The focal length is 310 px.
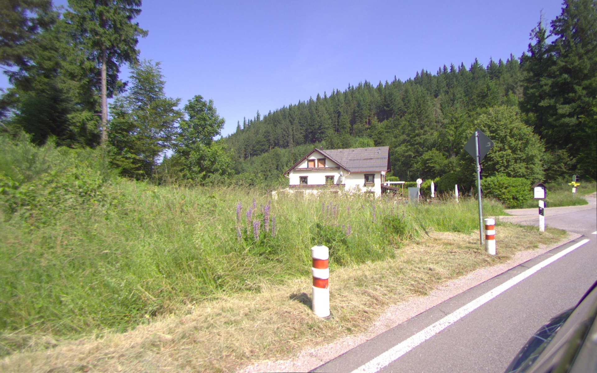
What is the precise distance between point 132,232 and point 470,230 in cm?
892

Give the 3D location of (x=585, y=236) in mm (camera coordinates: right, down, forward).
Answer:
(8499, 1492, 9024)

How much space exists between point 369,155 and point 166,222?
46.2 meters

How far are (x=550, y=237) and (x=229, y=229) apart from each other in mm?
8822

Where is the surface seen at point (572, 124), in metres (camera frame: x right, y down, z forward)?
(39.59, -8.03, 43.96)

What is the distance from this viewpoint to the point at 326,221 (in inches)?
293

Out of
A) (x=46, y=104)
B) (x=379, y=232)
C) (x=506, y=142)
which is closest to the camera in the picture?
(x=379, y=232)

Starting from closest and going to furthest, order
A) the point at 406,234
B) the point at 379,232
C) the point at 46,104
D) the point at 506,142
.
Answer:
the point at 379,232, the point at 406,234, the point at 46,104, the point at 506,142

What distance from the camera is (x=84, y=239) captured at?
4458 millimetres

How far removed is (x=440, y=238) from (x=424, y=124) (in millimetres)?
71559

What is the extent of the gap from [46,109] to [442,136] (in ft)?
240

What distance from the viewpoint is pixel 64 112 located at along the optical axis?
103 feet

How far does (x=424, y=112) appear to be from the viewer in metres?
73.4

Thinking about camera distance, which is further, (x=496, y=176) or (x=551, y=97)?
(x=551, y=97)

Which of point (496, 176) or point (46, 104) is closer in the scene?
point (46, 104)

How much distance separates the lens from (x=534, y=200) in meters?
33.4

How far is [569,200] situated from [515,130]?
32.8 ft

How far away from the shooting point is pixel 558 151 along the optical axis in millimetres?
46954

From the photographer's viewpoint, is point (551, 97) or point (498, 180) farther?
point (551, 97)

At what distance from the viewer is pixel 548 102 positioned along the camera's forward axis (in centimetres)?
4621

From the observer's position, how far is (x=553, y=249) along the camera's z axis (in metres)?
7.11

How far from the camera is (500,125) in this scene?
128 ft

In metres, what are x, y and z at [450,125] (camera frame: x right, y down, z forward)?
(33.13, -11.72, 65.62)
